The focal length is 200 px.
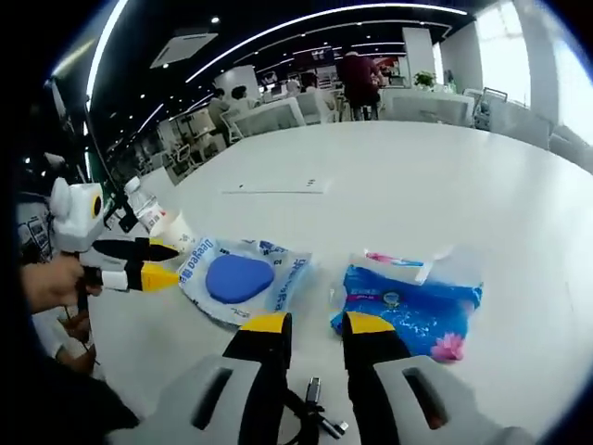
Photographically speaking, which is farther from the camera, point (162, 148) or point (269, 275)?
point (162, 148)

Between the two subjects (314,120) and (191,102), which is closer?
(314,120)

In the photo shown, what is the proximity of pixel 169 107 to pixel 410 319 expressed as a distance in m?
6.38

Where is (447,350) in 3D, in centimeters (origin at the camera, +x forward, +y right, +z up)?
(11.6, 11.8, -11.0)

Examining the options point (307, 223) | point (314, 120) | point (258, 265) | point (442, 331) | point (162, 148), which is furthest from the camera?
point (162, 148)

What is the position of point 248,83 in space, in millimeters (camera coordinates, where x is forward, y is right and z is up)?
(3743, -1612, 3548)

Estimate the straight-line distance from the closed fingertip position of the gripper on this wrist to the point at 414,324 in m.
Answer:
0.08

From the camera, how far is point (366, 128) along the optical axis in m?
0.71

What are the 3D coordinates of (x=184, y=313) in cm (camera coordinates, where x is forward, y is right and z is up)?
(22.5, -19.2, -13.1)

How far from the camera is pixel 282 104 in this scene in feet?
3.01

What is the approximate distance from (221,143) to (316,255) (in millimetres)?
4241

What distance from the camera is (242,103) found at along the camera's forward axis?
8.659 feet

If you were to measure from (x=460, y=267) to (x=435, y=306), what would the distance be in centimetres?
10.2

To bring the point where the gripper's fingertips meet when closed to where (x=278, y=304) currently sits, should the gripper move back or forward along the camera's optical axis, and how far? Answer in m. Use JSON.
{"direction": "forward", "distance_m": 0.070}

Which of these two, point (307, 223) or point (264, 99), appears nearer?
point (307, 223)

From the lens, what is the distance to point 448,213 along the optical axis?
0.27 meters

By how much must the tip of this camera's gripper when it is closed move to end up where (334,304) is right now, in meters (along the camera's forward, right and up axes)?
(0.078, 0.012, -0.032)

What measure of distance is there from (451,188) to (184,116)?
18.792 ft

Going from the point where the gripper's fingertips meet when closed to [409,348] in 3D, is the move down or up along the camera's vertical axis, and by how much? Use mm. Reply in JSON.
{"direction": "down", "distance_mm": 49}

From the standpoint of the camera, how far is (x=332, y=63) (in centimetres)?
239.9

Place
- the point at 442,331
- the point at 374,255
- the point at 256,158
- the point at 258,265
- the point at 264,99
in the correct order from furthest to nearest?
the point at 264,99
the point at 256,158
the point at 258,265
the point at 374,255
the point at 442,331

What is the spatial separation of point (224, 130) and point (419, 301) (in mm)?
3970

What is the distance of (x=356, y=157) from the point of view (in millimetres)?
487

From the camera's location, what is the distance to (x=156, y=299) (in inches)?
9.95

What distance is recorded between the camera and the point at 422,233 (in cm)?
25.1

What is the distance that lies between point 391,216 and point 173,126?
588.5 cm

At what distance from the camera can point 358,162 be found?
460 mm
